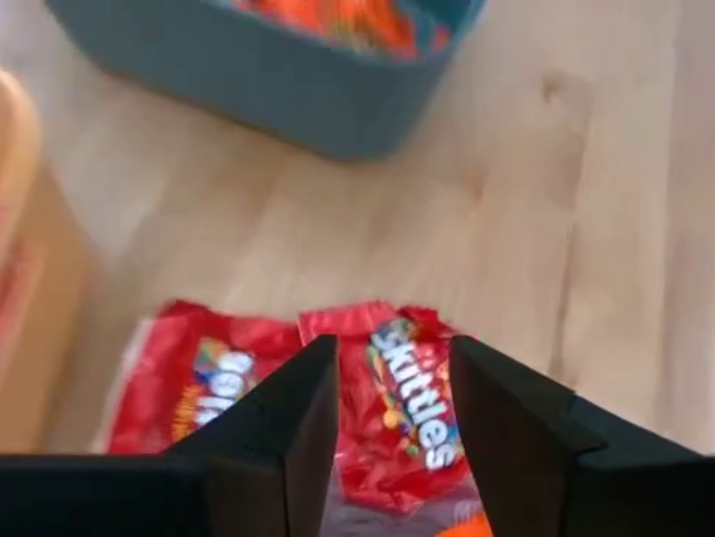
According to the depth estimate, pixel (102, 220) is 0.212 meters from the camera.
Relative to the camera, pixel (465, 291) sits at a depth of 0.213 meters.
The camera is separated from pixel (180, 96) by 0.235 meters.
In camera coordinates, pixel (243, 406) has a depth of 0.070 meters.
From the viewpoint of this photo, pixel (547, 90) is 0.266 meters away.
